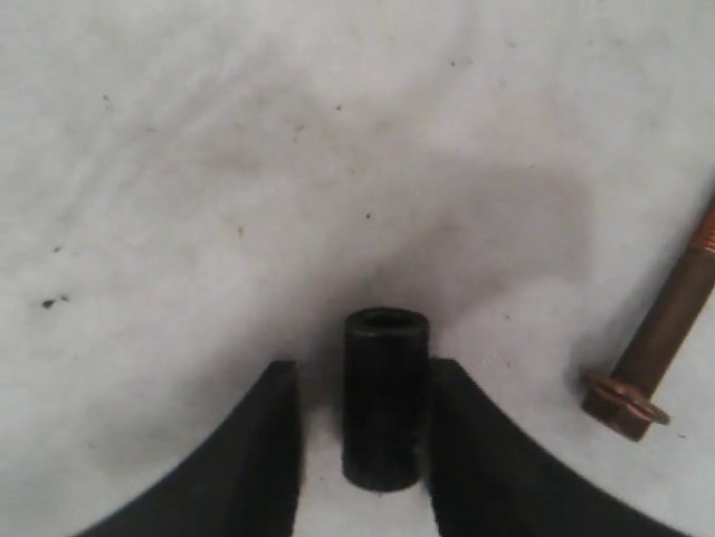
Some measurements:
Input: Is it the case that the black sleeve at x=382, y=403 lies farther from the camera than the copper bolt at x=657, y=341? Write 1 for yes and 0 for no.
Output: 0
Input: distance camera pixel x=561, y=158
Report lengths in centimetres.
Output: I'd say 12.4 centimetres.
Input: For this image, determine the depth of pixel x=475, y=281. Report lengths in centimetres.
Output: About 12.5 centimetres.
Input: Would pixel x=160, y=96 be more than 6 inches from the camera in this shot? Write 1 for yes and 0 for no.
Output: 0
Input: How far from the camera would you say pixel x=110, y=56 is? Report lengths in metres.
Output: It's about 0.099 metres away.
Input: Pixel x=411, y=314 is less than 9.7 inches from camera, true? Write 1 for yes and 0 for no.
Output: 1
